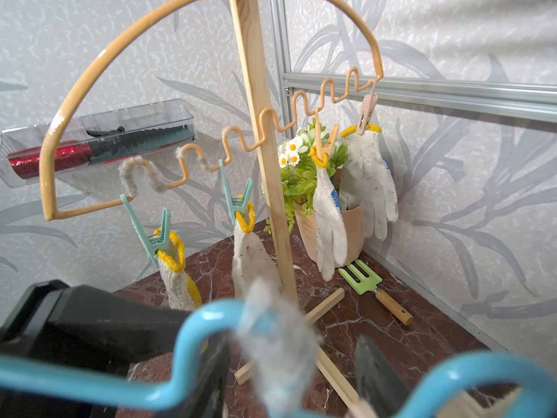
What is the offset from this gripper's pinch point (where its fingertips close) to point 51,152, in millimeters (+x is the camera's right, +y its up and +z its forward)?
(-159, 87, 73)

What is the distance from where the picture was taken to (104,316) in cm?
12.6

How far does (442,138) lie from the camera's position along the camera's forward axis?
0.391m

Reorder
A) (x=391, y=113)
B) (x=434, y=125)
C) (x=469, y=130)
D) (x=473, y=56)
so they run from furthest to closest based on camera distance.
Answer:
(x=391, y=113) → (x=434, y=125) → (x=469, y=130) → (x=473, y=56)

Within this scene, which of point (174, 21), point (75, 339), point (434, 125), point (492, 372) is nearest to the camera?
point (492, 372)

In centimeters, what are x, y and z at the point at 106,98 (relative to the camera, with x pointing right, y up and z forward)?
(-38.6, 23.3, 55.0)

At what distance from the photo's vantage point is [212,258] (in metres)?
0.711

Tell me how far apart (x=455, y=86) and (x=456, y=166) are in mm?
131

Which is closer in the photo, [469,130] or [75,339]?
[75,339]

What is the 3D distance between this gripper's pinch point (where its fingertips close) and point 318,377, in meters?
0.404

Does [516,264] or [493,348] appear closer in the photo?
[516,264]

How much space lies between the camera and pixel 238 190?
0.801 m

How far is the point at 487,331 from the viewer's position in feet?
1.426

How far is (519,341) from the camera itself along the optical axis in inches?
15.43

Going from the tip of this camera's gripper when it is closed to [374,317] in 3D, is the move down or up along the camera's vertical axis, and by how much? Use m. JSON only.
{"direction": "down", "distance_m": 0.162}

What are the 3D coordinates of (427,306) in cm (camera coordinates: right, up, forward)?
(31.7, -19.3, 48.3)

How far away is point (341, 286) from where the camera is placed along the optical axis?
55.6cm

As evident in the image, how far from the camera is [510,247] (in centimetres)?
35.8

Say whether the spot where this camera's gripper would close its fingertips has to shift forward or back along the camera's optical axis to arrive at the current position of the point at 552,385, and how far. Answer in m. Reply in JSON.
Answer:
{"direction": "back", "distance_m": 0.042}

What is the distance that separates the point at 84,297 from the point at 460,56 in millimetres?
487

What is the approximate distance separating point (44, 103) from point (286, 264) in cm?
58.6

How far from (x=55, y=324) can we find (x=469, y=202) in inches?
20.49

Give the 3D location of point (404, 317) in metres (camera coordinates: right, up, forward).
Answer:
(0.249, -0.199, 0.449)

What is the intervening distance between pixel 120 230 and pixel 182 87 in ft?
1.312

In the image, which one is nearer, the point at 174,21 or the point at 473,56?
the point at 473,56

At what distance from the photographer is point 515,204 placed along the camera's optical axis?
33.4 centimetres

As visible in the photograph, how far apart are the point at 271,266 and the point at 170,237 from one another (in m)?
0.173
